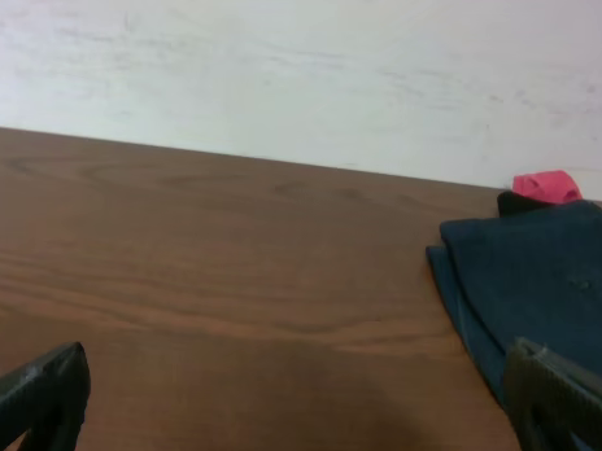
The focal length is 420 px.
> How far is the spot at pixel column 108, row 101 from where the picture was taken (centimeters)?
55.7
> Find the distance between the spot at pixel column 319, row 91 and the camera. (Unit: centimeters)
54.8
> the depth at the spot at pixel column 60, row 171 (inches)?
19.5
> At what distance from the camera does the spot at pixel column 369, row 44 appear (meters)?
0.518
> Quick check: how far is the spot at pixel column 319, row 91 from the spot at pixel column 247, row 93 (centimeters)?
9.5
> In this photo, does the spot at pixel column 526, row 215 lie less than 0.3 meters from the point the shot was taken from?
no
